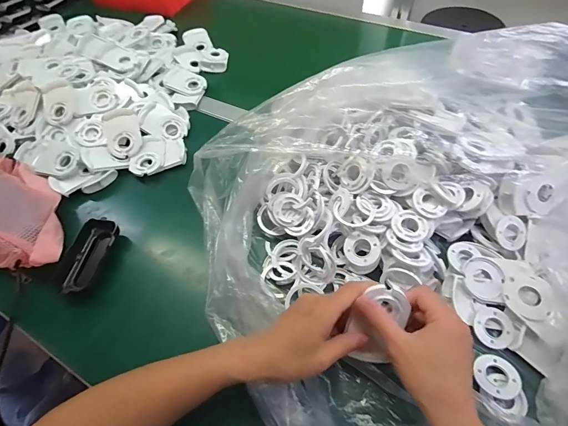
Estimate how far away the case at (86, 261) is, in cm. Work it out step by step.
Edges: (105, 218), (65, 294)
True size ≈ 11.9 cm
Size in the image = √((105 - 65)² + (294 - 218)²) = 86 px
Focal length ≈ 330 px
Depth = focal length × true size / size in the image = 330 × 11.9 / 86 = 45.7 cm
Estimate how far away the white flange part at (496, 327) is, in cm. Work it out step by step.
Edges: (493, 307), (493, 349)
True size ≈ 4.8 cm
Size in the image = 349 - 307 = 42 px
Depth = focal length × true size / size in the image = 330 × 4.8 / 42 = 37.7 cm
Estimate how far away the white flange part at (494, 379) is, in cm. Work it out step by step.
Edges: (474, 377), (520, 377)
True size ≈ 5.0 cm
Size in the image = 520 - 474 = 46 px
Depth = focal length × true size / size in the image = 330 × 5.0 / 46 = 35.9 cm
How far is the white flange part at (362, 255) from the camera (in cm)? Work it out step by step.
Edges: (361, 232), (361, 274)
True size ≈ 5.4 cm
Size in the image = 274 - 232 = 42 px
Depth = focal length × true size / size in the image = 330 × 5.4 / 42 = 42.4 cm
